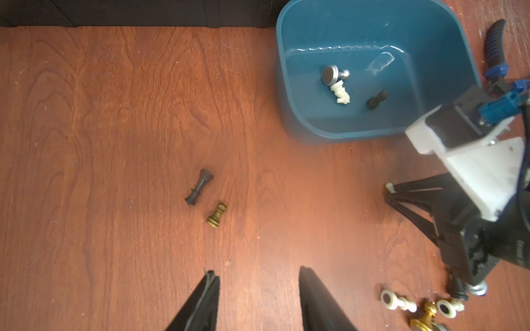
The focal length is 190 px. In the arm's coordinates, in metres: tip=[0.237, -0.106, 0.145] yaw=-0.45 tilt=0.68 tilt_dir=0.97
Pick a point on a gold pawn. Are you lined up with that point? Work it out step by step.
Gold pawn: pixel (214, 218)
Going straight down, the gripper lands at: (248, 234)
Error right in the picture ~ -0.041 m
Error up in the picture ~ 0.018 m
Picture right, in the arm's axes = (cos(yaw), sin(yaw)) = (cos(-0.45), sin(-0.45)) = (0.900, -0.435)
Picture up, in the arm's axes = (-sin(yaw), cos(yaw)) = (0.435, 0.900)
Move = error right * picture right + error up * picture up = -0.041 * (0.900, -0.435) + 0.018 * (0.435, 0.900) = (-0.029, 0.034) m
Goal = tip + move = (0.237, -0.106) + (-0.029, 0.034) = (0.208, -0.072) m
Length of the move = sqrt((-0.029)**2 + 0.034**2) = 0.045 m
Lined up (within 0.02 m)? 0.045 >= 0.02, so no
